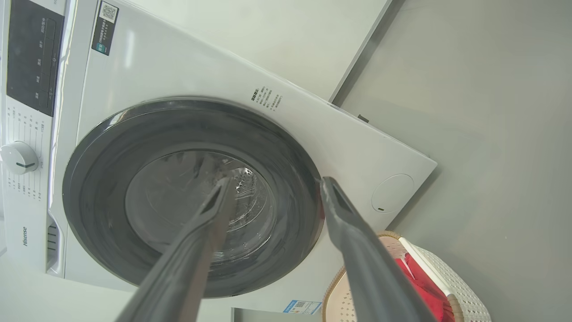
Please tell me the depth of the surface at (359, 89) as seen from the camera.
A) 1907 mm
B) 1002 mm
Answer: B)
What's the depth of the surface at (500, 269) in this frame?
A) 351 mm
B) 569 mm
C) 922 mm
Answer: A)
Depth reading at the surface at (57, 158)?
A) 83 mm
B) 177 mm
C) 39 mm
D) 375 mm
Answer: D)
